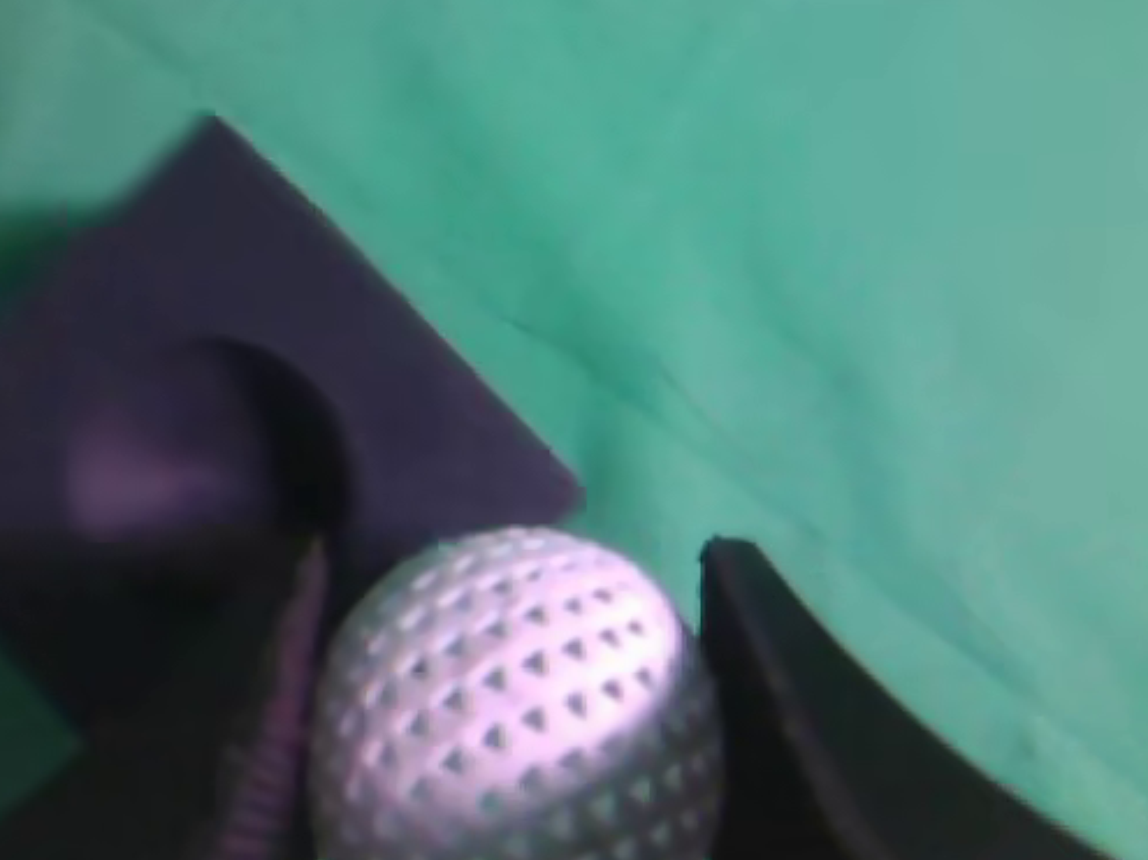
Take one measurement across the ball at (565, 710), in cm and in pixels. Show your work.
True size ≈ 3.4 cm
Edges: (316, 710), (715, 710)
Size in the image = 715 − 316 = 399 px
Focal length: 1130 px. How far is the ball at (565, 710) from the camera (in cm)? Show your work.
Depth = focal length × true size / size in the image = 1130 × 3.4 / 399 = 9.6 cm
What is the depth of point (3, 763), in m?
0.252
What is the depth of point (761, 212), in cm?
26.3
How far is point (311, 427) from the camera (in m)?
0.180
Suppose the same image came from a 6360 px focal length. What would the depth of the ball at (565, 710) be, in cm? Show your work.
Depth = focal length × true size / size in the image = 6360 × 3.4 / 399 = 54.2 cm
